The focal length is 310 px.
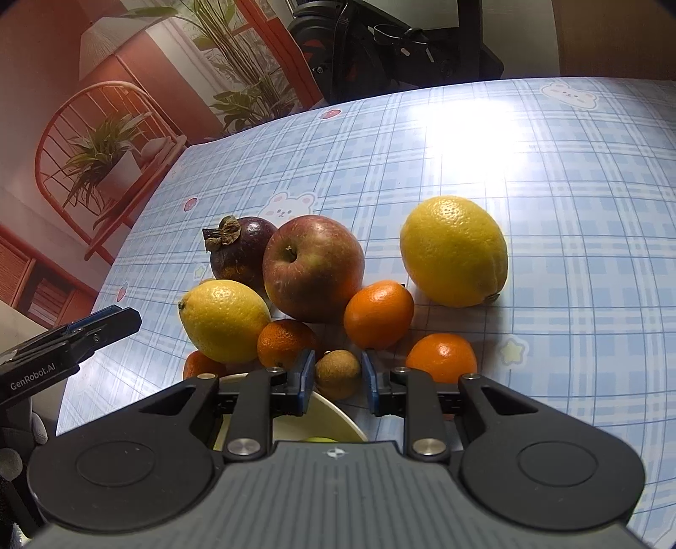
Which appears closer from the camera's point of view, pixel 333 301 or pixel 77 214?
pixel 333 301

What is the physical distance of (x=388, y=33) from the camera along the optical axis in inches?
22.95

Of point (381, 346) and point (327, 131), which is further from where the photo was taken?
point (327, 131)

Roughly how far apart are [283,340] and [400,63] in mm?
1029

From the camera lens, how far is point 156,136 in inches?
28.82

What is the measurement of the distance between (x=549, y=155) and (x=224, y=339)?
0.275 metres

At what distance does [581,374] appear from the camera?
12.3cm

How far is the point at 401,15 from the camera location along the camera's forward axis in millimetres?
840

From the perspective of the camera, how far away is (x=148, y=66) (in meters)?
0.610

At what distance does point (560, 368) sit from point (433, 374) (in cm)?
7.4

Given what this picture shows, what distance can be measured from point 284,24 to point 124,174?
75.4cm

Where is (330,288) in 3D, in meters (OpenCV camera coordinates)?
(-0.003, 0.005, 0.172)

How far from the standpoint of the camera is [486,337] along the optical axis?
0.160 metres

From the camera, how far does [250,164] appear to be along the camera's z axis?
1.243ft

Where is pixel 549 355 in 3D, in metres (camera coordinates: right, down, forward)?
(0.114, 0.041, 0.137)

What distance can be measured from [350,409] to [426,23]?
1241 millimetres

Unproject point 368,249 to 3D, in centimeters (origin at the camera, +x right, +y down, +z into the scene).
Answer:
(2.4, -2.2, 22.9)

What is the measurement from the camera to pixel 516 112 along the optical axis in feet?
0.770

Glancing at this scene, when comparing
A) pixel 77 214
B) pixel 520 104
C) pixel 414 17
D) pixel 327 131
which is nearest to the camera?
pixel 520 104

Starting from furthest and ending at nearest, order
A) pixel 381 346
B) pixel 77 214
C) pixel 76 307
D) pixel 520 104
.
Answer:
pixel 76 307 > pixel 77 214 > pixel 520 104 > pixel 381 346

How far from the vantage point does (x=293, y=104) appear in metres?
0.986

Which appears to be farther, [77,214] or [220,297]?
[77,214]

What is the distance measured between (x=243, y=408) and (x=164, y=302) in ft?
0.955
